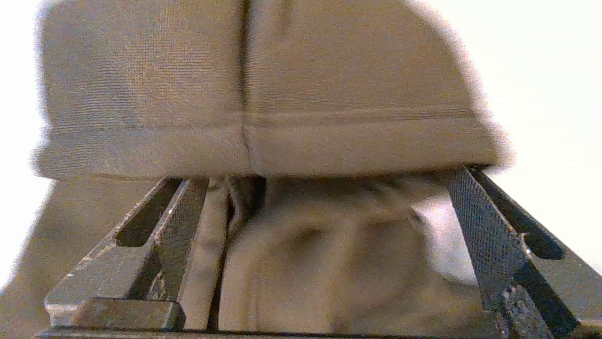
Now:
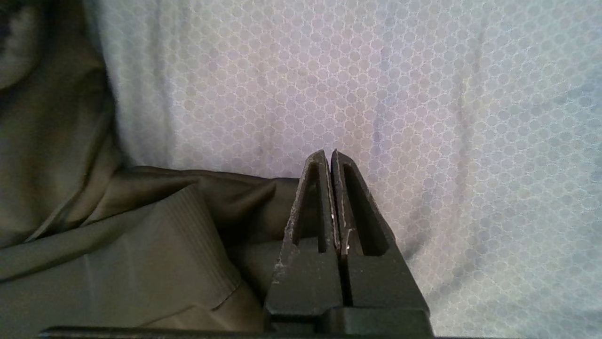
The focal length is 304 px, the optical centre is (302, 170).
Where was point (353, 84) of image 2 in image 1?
out of view
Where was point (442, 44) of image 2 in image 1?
out of view
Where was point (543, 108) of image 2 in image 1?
out of view
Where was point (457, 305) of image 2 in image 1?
out of view
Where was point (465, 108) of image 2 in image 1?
out of view
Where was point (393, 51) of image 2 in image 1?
out of view
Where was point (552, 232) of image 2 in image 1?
out of view
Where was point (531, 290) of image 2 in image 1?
out of view
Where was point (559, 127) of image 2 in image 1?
out of view
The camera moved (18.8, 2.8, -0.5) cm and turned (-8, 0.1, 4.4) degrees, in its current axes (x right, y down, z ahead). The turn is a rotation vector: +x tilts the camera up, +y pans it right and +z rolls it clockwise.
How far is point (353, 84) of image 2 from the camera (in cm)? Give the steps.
Match in image 1: out of view, so can't triangulate
Depth ~ 18.9 cm
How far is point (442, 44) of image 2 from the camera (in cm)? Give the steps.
Match in image 1: out of view, so can't triangulate
Depth ~ 18.5 cm
